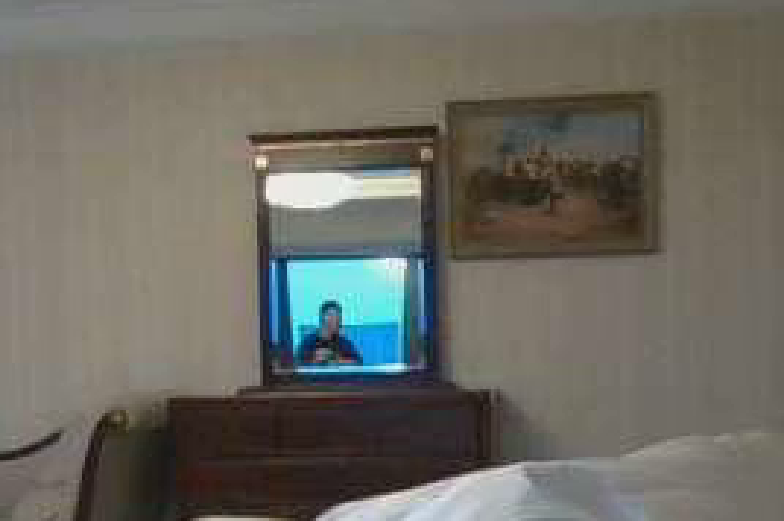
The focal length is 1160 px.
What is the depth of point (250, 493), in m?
3.99
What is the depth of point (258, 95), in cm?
437.3
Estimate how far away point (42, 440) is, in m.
4.51
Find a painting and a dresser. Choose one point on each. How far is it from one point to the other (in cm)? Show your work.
Painting: pixel (551, 174), depth ≈ 429.0 cm
Dresser: pixel (258, 452), depth ≈ 397.7 cm
Gap across the image ≈ 145.3 cm
Depth gap = 429.0 - 397.7 = 31.3 cm
Straight-line distance = sqrt(gap across the image^2 + depth gap^2) = sqrt(145.3^2 + 31.3^2) = 148.6 cm
